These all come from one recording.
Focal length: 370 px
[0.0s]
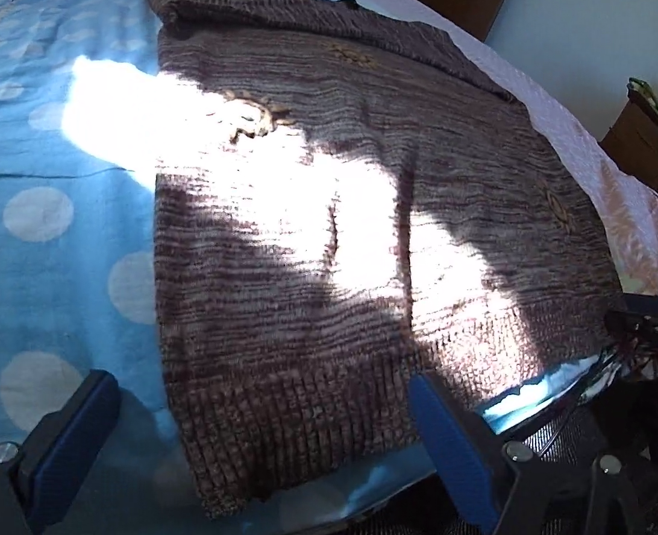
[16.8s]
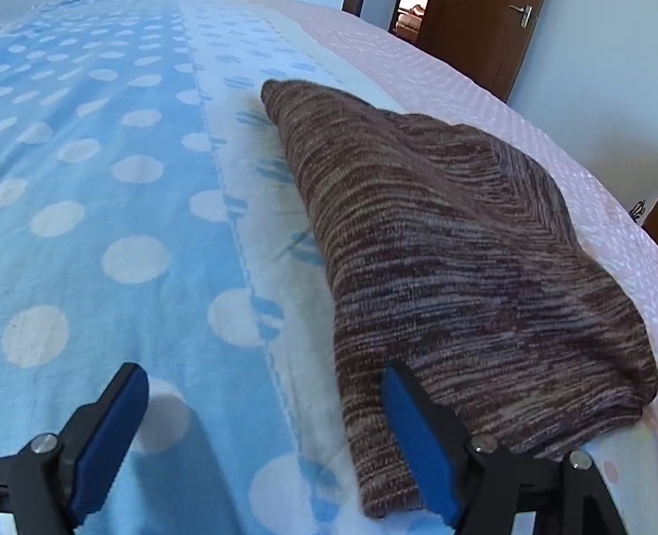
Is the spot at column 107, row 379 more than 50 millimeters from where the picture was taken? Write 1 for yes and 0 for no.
1
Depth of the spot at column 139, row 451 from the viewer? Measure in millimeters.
93
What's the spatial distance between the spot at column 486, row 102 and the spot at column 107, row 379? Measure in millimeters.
638
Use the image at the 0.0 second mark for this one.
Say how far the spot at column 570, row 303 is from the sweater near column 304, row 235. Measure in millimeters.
197
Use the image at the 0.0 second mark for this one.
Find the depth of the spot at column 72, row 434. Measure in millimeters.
65
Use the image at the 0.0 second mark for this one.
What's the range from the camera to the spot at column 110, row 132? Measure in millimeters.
149
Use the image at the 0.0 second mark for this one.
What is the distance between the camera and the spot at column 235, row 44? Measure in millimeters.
241
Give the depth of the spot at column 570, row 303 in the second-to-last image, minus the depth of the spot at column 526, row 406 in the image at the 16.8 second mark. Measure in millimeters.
98
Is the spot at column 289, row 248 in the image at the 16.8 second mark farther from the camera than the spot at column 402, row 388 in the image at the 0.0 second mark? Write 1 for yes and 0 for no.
1
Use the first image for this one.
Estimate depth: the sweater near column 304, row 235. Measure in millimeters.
153
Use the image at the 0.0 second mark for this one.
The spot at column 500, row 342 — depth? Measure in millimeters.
175
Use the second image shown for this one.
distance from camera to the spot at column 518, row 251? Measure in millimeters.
166
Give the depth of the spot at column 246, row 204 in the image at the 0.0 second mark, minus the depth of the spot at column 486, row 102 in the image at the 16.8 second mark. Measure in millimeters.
-388
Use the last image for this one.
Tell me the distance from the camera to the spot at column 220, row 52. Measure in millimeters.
366
